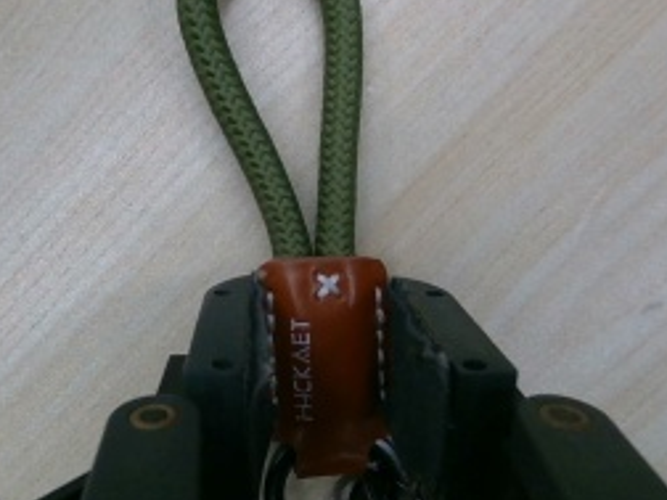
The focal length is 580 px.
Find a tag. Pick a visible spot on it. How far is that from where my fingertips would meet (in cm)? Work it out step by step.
Where the fingertips would meet: pixel (326, 321), depth ≈ 11.4 cm
Tag: pixel (321, 289), depth ≈ 8.8 cm
Ahead = object depth − fingertip depth = 8.8 − 11.4 = -2.6 cm
Right of the fingertips ≈ -0.3 cm
Down from the fingertips ≈ -0.6 cm
Straight-line distance = √(ahead² + right² + down²) = √((-2.6)² + (-0.3)² + (-0.6)²) = 2.7 cm
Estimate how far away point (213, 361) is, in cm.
7.3
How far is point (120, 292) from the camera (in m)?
0.112
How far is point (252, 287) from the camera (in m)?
0.090
